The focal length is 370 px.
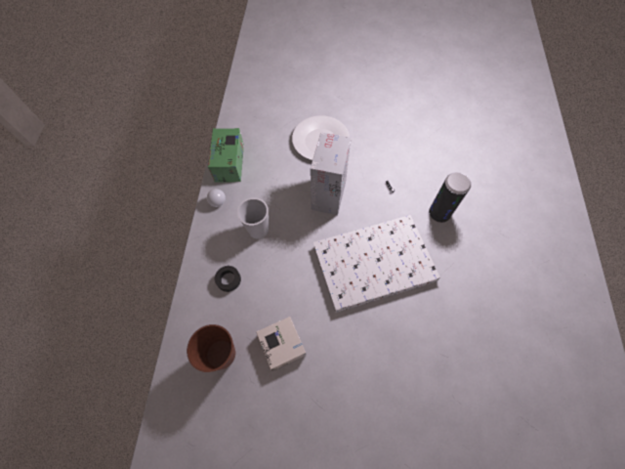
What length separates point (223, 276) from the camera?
0.820 m

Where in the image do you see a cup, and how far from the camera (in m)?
(211, 349), 0.750 m

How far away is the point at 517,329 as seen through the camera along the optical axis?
2.504ft

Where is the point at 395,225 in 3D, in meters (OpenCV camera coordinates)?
(0.187, -0.021, 0.845)

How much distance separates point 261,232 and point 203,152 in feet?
4.256

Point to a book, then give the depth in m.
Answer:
(374, 263), 0.806 m

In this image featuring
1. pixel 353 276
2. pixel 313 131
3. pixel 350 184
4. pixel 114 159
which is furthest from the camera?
pixel 114 159

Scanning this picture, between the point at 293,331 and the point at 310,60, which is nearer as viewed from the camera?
the point at 293,331

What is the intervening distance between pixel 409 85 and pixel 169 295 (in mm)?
1270

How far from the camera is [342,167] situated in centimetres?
73.9

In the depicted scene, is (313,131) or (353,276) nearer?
(353,276)

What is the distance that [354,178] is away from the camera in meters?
0.928

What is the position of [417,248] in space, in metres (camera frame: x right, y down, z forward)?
(0.231, 0.031, 0.819)

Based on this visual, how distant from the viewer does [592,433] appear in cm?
68.1

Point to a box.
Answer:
(226, 155)

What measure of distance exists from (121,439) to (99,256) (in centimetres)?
78.4

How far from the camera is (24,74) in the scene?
2228mm

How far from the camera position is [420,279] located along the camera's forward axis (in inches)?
31.03

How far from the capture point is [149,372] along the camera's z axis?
58.69 inches

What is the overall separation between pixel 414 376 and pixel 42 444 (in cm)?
146.3
